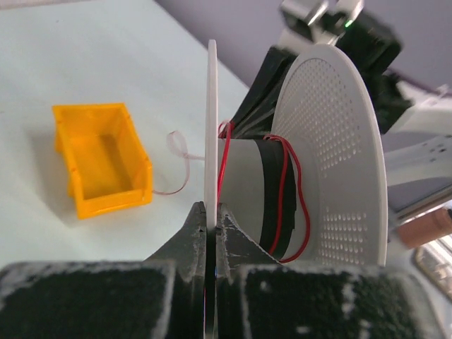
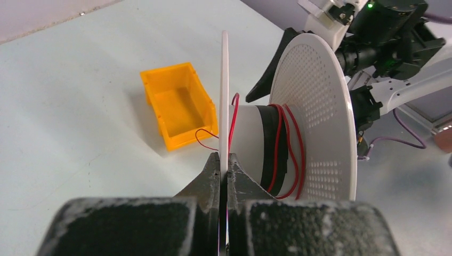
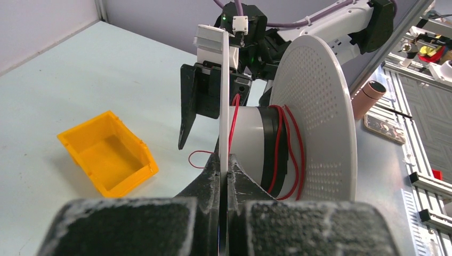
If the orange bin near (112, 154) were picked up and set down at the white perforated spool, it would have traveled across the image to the right.
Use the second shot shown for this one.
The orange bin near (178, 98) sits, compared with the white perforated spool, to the left in the photo.
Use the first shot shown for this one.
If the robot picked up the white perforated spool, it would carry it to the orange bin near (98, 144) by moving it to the left in the frame.
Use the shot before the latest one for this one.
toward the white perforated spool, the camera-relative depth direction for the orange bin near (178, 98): closer
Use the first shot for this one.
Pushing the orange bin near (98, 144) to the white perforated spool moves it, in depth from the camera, closer
